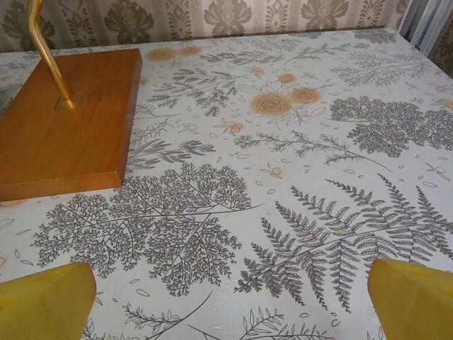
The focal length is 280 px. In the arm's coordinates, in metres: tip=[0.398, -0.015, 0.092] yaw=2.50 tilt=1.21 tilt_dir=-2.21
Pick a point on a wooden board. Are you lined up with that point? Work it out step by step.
Wooden board: at (57, 151)
Where the gripper would land if lowered vertically: (236, 335)
Error right in the image ≈ -0.142 m
Error up in the image ≈ 0.131 m
Image right, in the arm's axes = (cos(yaw), sin(yaw)) = (cos(2.50), sin(2.50)) = (-0.801, 0.598)
Image up, in the arm's axes = (-sin(yaw), cos(yaw)) = (-0.598, -0.801)
Move = error right · image right + error up · image up = -0.142 · (-0.801, 0.598) + 0.131 · (-0.598, -0.801) = (0.035, -0.190) m
New position = tip + move = (0.398, -0.015) + (0.035, -0.190) = (0.433, -0.205) m
Length of the move = √(0.035² + (-0.190)²) = 0.193 m
Lined up (within 0.02 m)? 0.193 ≥ 0.02, so no
